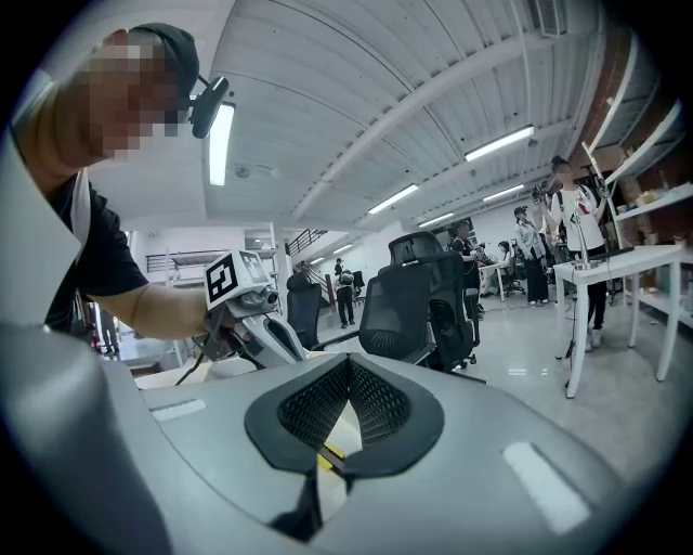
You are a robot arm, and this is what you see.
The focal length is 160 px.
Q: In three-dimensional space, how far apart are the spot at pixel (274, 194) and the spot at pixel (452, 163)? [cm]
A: The distance is about 355.2 centimetres.
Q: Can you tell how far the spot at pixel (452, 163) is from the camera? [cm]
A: I'd estimate 255.5 centimetres.
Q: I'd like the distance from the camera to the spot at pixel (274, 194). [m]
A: I'd say 2.803 metres.
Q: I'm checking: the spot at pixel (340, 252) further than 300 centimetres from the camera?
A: yes
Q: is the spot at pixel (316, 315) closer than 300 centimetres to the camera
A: yes
